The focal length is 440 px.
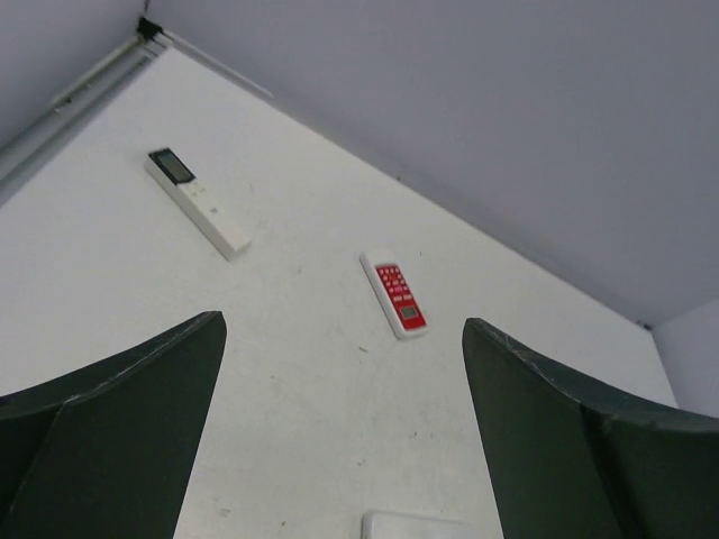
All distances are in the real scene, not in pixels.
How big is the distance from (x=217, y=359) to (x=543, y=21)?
24.83 inches

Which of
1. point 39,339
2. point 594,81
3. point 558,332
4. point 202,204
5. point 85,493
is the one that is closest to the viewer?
point 85,493

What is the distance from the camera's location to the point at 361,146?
767 millimetres

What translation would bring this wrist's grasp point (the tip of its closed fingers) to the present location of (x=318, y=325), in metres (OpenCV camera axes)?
(-0.040, 0.042, 0.366)

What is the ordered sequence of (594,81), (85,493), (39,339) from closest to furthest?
(85,493), (39,339), (594,81)

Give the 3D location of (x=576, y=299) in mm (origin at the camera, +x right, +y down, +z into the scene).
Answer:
(439, 49, 878)

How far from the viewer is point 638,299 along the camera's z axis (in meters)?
0.946

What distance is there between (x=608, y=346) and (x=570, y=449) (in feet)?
2.924

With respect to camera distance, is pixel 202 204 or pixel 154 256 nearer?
pixel 154 256

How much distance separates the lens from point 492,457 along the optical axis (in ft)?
0.385

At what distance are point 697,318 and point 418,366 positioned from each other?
757mm

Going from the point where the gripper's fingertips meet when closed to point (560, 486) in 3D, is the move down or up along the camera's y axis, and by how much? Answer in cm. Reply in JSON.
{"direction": "down", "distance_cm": 2.1}

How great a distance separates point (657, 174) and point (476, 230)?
11.77 inches

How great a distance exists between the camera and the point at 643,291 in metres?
0.923

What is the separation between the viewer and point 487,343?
12.3 cm

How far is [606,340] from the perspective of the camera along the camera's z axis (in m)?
0.847

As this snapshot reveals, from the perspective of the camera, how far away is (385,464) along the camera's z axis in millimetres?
465

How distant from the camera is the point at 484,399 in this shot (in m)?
0.125

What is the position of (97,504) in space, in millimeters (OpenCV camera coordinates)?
(-48, 42, 80)

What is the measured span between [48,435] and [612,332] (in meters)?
0.989

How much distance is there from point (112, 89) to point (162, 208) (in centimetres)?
19.7

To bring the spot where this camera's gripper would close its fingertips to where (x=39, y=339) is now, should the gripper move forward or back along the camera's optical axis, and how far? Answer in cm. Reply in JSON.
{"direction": "forward", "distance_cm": 21.1}

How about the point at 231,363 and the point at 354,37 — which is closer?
the point at 231,363

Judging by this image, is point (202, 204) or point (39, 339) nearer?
point (39, 339)

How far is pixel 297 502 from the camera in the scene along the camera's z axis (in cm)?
39.7

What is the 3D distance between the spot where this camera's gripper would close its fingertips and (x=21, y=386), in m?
0.324

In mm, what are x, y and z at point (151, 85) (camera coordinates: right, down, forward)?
(-274, -251, 582)
